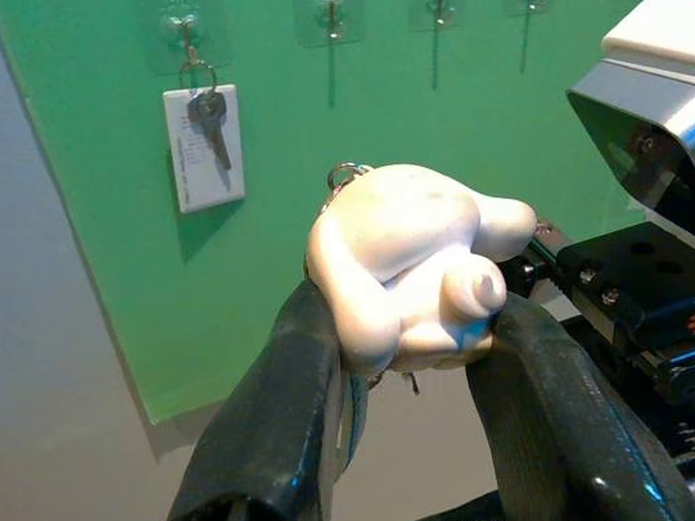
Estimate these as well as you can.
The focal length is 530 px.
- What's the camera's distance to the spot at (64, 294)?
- Close to 39.9 centimeters.
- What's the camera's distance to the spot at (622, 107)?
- Close to 9.8 centimeters.
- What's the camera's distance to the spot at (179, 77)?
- Close to 35.4 centimeters.
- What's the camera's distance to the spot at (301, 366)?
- Close to 6.9 centimeters.
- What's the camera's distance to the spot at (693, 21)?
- Close to 9.5 centimeters.
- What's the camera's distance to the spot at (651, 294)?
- Close to 11.5 centimeters.
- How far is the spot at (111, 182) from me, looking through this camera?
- It's about 36.7 centimeters away.
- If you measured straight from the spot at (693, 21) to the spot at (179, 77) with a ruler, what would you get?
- Somewhere around 32.2 centimeters.
